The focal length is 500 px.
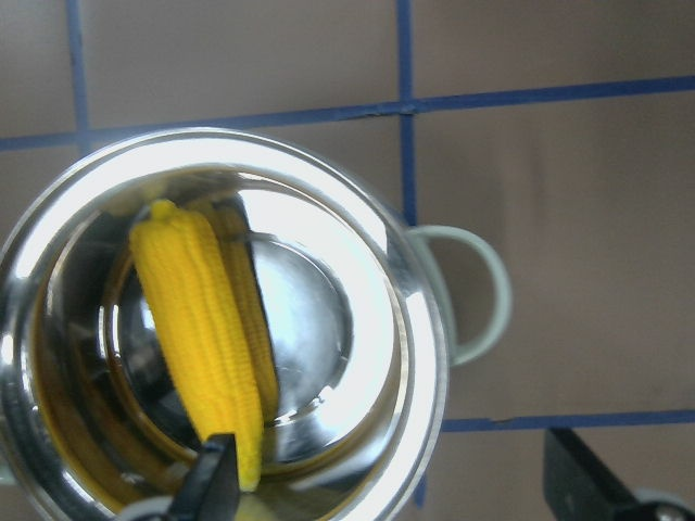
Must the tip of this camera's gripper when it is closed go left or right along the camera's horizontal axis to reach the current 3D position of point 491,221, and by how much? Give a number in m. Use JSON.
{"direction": "right", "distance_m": 0.090}

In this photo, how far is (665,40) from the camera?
0.340m

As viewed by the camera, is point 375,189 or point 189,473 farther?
point 375,189

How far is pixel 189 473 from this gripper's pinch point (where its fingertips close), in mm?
63

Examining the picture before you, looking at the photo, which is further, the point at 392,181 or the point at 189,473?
the point at 392,181

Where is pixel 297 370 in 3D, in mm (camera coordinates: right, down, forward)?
(-36, 75, 348)

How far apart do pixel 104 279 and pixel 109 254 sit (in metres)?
0.017

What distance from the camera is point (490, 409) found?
374 mm

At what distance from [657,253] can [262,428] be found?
0.296 meters

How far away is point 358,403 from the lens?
336 mm

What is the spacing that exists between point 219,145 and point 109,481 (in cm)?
19.7

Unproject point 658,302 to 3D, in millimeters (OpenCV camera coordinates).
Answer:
(220, 28, 357)

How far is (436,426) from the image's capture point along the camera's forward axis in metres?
0.244

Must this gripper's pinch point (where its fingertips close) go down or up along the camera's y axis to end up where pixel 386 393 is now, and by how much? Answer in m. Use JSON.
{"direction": "down", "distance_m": 0.028}

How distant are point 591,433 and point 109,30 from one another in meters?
0.462

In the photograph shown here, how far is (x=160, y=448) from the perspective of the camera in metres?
0.321

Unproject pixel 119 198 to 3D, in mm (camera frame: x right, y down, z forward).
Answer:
(-121, -34, 266)

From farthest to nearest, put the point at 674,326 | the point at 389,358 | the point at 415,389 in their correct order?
the point at 674,326, the point at 389,358, the point at 415,389

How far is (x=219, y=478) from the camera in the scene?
127 millimetres

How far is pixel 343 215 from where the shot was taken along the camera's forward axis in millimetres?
237

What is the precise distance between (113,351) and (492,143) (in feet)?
0.952

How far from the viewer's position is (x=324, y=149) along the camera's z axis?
36.4cm

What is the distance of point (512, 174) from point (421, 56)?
104 millimetres

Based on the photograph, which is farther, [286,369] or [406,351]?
[286,369]

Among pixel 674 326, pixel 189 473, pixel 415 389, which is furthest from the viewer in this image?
pixel 674 326

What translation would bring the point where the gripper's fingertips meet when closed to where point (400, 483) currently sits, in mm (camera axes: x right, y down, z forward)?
(13, 51, 86)

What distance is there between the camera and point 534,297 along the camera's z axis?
0.363 metres
